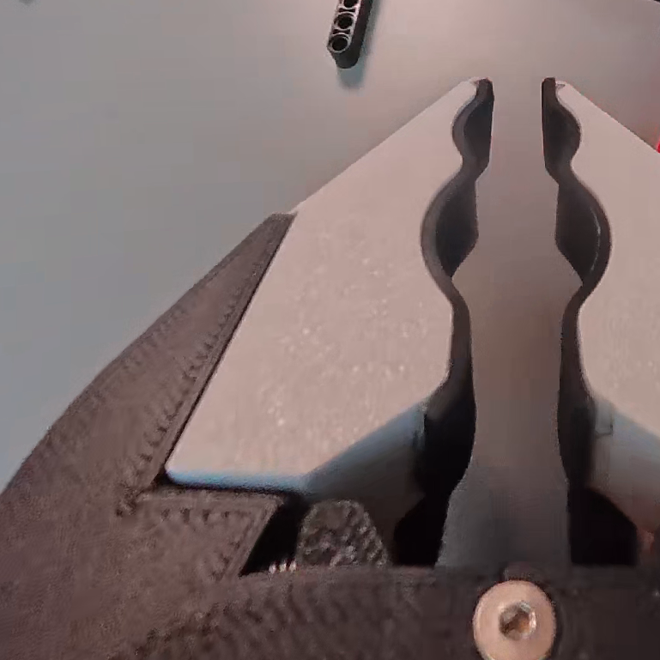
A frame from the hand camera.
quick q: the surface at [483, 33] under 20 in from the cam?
yes

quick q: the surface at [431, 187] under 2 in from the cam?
no

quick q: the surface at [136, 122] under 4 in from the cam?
no

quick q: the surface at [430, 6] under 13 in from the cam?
yes

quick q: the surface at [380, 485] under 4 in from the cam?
yes

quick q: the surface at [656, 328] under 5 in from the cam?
yes

